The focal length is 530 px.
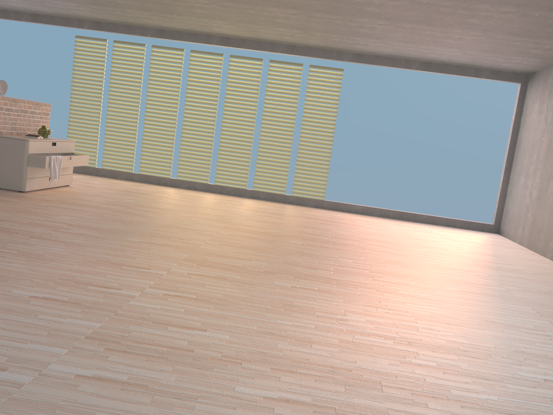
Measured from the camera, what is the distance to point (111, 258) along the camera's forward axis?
374cm

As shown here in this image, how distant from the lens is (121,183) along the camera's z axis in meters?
8.26

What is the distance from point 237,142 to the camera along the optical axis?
8608 mm

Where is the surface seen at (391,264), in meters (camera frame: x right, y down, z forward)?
(1.05, 0.52, 4.84)

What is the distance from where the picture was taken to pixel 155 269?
11.9 ft

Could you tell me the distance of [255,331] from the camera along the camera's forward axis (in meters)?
2.70

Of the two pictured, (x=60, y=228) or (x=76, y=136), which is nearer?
(x=60, y=228)

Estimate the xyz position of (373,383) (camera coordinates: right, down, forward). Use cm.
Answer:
(42, 76, 228)

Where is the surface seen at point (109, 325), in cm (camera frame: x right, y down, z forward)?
(-80, 56, 252)

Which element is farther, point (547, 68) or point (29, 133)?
point (547, 68)

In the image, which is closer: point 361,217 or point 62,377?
point 62,377

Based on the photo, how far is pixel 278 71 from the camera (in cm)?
840

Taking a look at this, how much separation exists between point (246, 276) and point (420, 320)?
1.22 meters

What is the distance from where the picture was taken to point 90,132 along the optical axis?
8786 mm

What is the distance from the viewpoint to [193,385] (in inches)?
80.3

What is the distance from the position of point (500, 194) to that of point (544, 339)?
18.0 feet

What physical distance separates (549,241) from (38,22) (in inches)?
325

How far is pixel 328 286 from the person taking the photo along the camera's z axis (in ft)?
12.4

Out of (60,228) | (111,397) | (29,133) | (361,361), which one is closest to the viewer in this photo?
(111,397)

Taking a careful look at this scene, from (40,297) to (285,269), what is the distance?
1.88 metres

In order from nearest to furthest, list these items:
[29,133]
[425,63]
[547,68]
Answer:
[29,133] < [547,68] < [425,63]

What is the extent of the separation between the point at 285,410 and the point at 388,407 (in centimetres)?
43

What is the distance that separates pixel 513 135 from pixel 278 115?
3.64m
